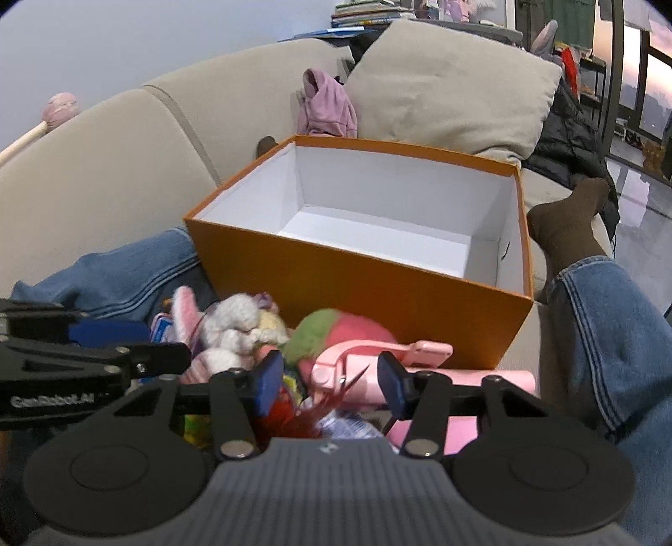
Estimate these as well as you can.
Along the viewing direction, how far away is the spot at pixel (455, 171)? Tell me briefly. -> In this image, the depth of the spot at pixel (455, 171) is roughly 33.5 cm.
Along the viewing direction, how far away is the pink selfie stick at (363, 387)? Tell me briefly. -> In this image, the depth of the pink selfie stick at (363, 387) is roughly 19.2 cm.
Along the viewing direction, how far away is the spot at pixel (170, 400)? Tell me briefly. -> In this image, the depth of the spot at pixel (170, 400) is roughly 7.0 cm.
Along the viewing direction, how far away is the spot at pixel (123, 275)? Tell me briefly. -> In this image, the depth of the spot at pixel (123, 275) is roughly 26.1 cm.
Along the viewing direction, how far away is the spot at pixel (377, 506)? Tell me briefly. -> In this image, the depth of the spot at pixel (377, 506) is roughly 4.1 cm.
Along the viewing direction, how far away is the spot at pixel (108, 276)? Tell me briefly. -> In this image, the depth of the spot at pixel (108, 276) is roughly 24.9 cm.
